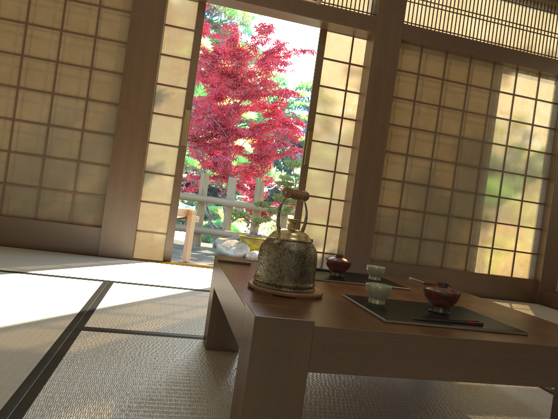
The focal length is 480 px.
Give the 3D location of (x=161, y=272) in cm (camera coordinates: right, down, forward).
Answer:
(-84, 45, 346)

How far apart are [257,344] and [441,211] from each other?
3.90 m

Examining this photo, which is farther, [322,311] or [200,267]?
[200,267]

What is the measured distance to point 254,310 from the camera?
3.40 feet

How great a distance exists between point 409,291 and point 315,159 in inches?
108

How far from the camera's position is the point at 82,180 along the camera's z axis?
12.7ft

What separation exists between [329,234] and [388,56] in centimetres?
168

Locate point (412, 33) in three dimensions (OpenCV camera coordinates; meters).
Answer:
(1.20, -1.58, 4.34)

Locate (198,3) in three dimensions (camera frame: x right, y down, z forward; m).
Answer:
(-0.69, -1.76, 4.13)

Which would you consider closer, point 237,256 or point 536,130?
point 536,130

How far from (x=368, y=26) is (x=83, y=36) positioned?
2393 millimetres

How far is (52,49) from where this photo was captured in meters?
3.80

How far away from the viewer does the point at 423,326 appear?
1168 millimetres

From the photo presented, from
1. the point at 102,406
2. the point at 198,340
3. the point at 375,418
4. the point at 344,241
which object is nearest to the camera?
the point at 102,406

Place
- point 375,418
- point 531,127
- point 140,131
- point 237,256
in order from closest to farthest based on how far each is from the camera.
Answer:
point 375,418, point 140,131, point 531,127, point 237,256

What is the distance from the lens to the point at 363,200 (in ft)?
14.1

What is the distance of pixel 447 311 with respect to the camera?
4.38 ft

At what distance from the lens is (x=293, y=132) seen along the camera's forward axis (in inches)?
319

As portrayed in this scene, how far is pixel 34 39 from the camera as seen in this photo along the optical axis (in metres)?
3.77

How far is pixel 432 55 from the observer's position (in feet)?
14.7

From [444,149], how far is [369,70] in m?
1.05

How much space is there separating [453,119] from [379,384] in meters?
3.43

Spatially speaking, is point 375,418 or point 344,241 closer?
point 375,418
